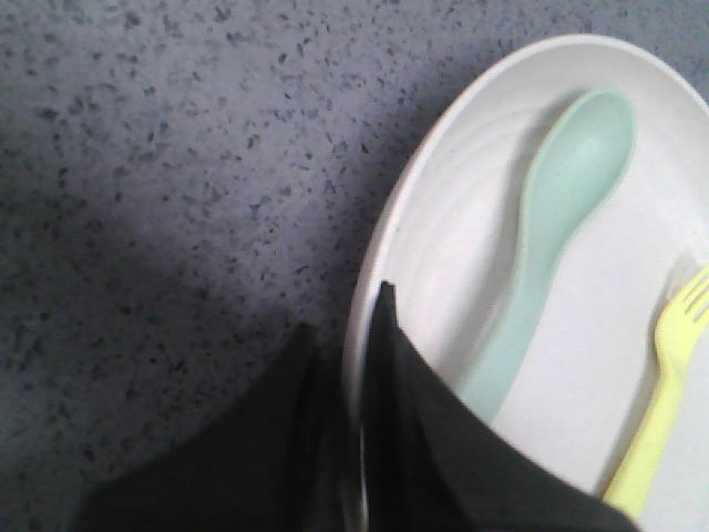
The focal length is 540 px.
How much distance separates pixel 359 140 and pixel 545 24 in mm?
105

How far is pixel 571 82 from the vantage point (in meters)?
0.18

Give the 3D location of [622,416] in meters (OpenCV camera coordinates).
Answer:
(0.099, 0.065, 0.203)

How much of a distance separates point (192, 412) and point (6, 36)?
89mm

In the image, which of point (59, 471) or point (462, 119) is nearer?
point (59, 471)

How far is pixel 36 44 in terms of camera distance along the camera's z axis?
0.377 ft

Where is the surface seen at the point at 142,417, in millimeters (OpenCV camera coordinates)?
(-47, 38, 120)

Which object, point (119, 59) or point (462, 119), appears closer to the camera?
point (119, 59)

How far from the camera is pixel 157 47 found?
0.424 ft

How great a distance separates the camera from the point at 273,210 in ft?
0.46

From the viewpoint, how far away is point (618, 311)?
0.21m

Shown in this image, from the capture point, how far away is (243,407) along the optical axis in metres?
0.08

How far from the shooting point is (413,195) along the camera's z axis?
5.94 inches

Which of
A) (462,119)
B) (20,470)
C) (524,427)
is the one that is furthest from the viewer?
(524,427)

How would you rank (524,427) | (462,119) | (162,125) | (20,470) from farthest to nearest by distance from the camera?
(524,427), (462,119), (162,125), (20,470)

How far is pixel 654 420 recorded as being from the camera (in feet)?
0.66

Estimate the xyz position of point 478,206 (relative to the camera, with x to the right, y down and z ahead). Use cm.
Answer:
(3.9, -1.1, 17.3)

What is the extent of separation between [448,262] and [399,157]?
35 millimetres

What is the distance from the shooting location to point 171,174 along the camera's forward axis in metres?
0.13

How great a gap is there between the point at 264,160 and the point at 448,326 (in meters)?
0.07

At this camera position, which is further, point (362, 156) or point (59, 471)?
point (362, 156)

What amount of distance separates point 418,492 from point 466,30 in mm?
162

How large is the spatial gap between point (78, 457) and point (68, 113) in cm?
7.2
